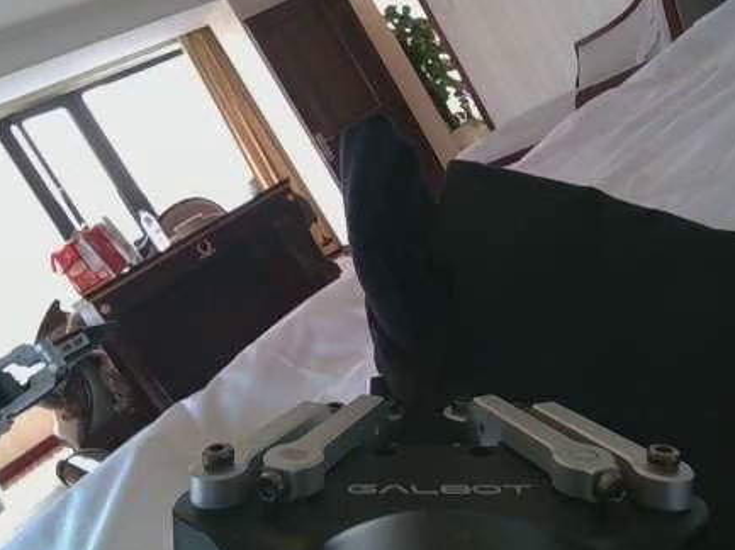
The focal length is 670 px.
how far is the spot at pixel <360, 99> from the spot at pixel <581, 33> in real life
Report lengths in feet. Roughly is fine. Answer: about 6 feet
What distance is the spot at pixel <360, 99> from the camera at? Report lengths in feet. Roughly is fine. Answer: about 17 feet
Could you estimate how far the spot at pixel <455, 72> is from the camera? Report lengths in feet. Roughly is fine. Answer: about 17 feet
